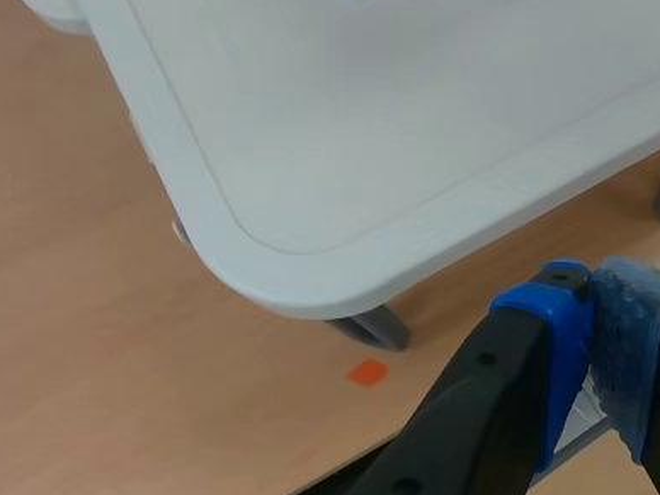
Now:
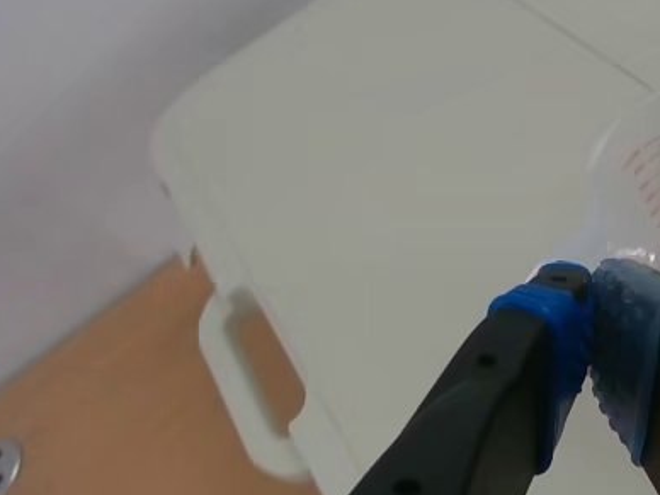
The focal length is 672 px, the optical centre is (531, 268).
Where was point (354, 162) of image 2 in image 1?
out of view
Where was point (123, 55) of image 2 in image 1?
out of view
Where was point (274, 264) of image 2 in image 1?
out of view
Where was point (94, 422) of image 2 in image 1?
out of view
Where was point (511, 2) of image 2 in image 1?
out of view
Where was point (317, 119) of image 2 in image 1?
out of view
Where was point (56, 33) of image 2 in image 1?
out of view
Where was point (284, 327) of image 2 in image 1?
out of view
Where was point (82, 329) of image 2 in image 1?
out of view
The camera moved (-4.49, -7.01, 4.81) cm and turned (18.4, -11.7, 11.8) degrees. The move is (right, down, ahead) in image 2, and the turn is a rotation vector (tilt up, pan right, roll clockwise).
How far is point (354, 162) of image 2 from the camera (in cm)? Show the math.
In image 1: out of view, so can't triangulate
Estimated depth ≈ 43.3 cm
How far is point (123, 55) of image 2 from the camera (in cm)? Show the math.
In image 1: out of view, so can't triangulate
Estimated depth ≈ 62.3 cm
